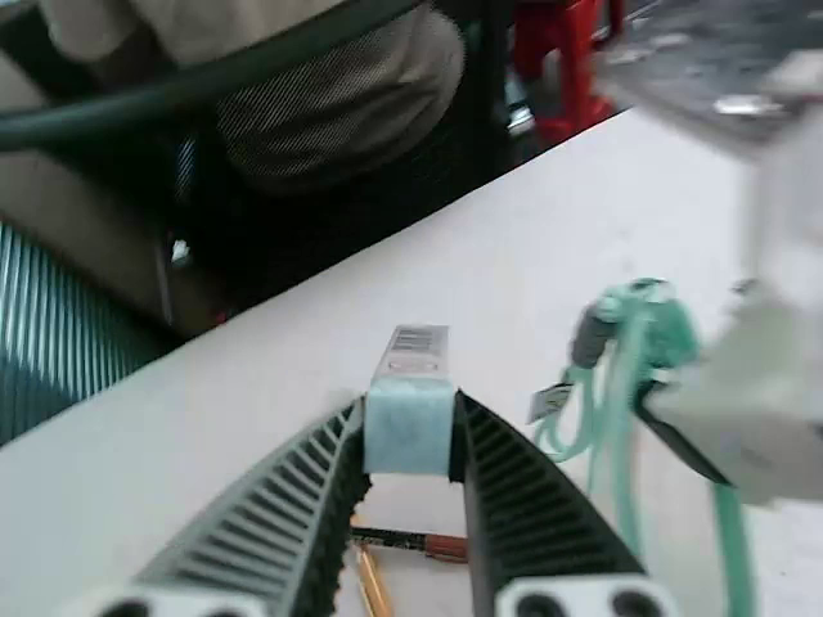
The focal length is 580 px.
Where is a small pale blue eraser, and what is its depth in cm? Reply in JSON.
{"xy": [409, 431], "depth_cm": 12.0}
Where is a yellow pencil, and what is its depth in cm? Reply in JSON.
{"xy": [370, 585], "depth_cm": 39.6}
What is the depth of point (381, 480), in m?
0.439
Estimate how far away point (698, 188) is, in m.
0.471
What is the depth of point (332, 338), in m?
0.527
